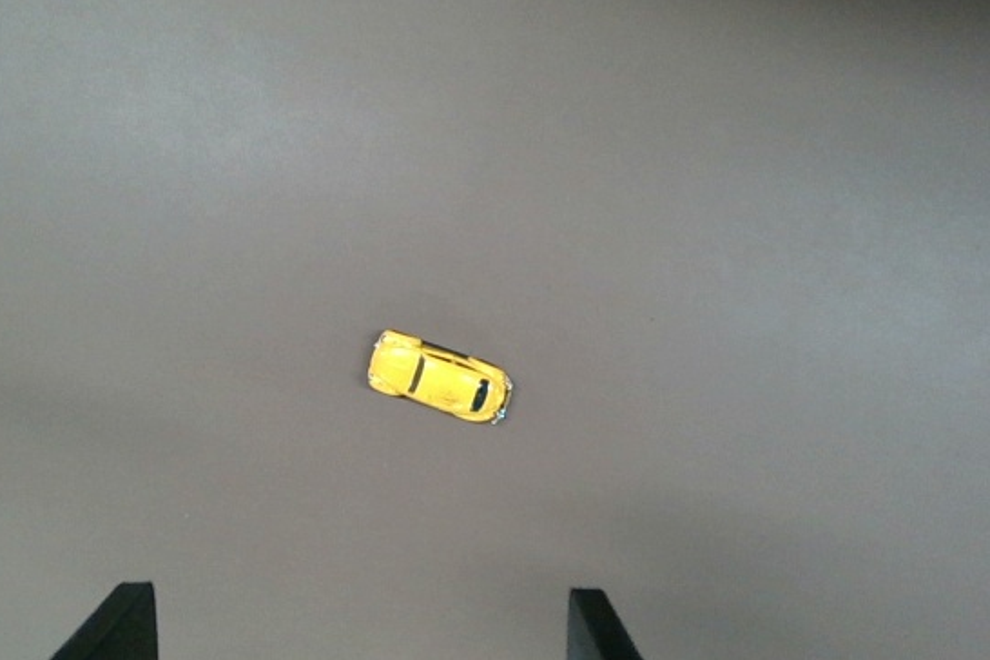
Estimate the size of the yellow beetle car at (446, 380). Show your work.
True size ≈ 10.9 cm
Edges: (372, 356), (508, 401)
Size in pixels = √((508 − 372)² + (401 − 356)²) = 143 px
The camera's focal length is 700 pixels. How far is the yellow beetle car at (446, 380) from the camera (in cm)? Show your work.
Distance from the camera = focal length × true size ÷ size in pixels = 700 × 10.9 ÷ 143 = 53.4 cm
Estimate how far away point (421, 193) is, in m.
0.55
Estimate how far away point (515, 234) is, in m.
0.55
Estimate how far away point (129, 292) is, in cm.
56.7
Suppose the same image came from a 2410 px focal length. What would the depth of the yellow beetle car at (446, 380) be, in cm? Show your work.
Distance from the camera = focal length × true size ÷ size in pixels = 2410 × 10.9 ÷ 143 = 183.7 cm
